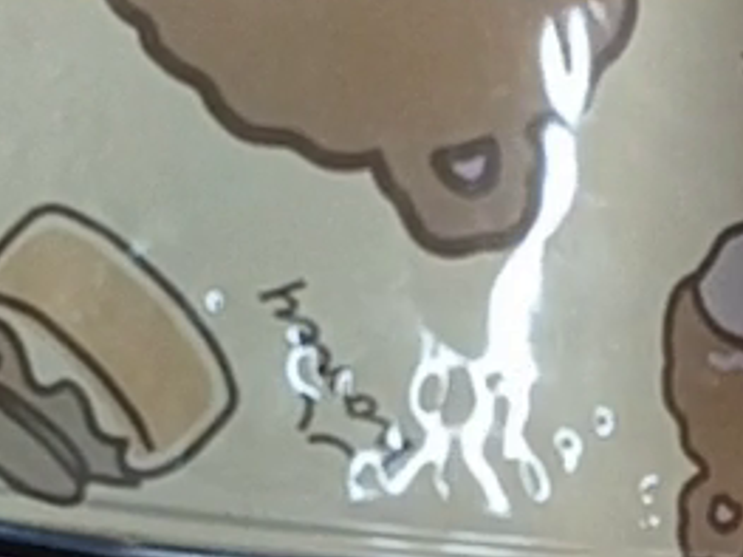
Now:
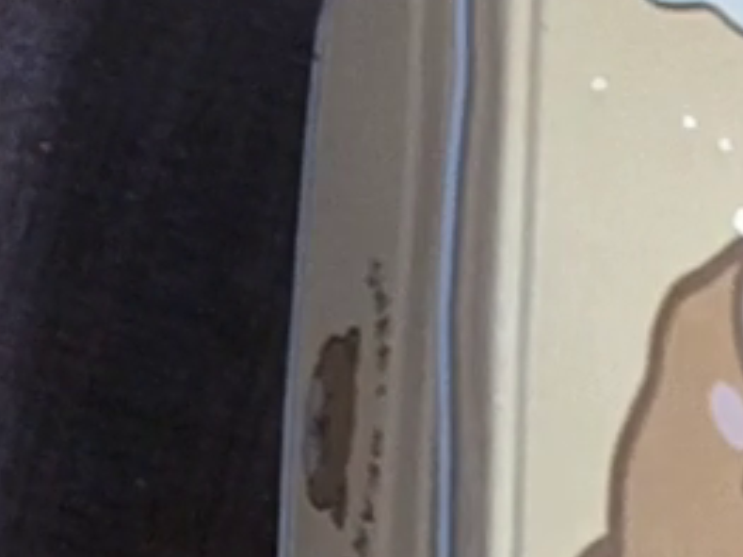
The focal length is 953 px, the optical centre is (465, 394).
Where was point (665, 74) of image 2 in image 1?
out of view
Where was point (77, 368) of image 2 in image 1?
out of view
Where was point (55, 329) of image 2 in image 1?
out of view
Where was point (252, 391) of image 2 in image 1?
out of view
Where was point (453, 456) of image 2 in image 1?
moved
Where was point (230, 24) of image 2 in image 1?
out of view
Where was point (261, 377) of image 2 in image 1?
out of view
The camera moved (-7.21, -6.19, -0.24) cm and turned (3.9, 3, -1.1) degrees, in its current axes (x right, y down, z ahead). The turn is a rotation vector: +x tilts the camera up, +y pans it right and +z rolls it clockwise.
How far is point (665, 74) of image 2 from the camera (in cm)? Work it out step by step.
Same point in image 1: out of view, so can't triangulate
Estimated depth ≈ 10.0 cm
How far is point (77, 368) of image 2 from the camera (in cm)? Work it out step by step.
Same point in image 1: out of view, so can't triangulate
Estimated depth ≈ 13.4 cm
